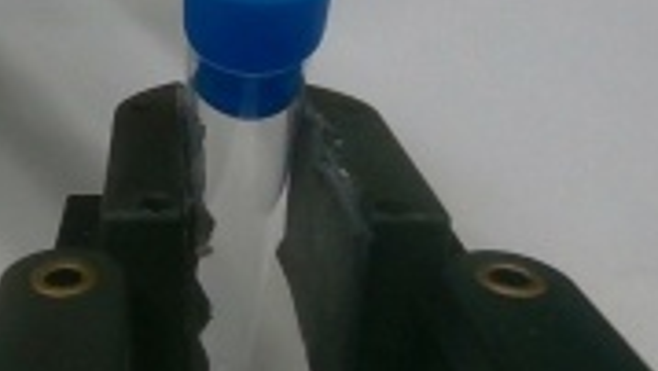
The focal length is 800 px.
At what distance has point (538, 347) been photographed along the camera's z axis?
67mm

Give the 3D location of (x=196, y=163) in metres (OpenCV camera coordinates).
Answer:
(-0.014, -0.002, 0.085)

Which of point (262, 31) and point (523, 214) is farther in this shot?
point (523, 214)

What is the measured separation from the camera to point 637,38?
1.024ft

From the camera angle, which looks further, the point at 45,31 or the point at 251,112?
the point at 45,31

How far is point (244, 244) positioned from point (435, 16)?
226mm

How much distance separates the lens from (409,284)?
8.0cm

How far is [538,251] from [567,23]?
105 millimetres

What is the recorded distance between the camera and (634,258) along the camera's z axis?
251 millimetres

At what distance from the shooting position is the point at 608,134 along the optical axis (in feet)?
0.92

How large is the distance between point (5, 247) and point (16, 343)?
0.17 m

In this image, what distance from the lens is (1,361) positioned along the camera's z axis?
0.06 m

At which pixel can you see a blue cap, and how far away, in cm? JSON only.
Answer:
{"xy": [259, 12], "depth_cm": 6.8}

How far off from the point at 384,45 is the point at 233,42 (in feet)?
0.73

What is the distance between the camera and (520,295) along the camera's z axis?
7.4 cm

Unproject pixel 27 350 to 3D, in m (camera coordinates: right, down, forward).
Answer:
(-0.023, 0.013, 0.058)

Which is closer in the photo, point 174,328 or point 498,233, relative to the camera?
point 174,328

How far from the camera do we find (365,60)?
28.5 centimetres
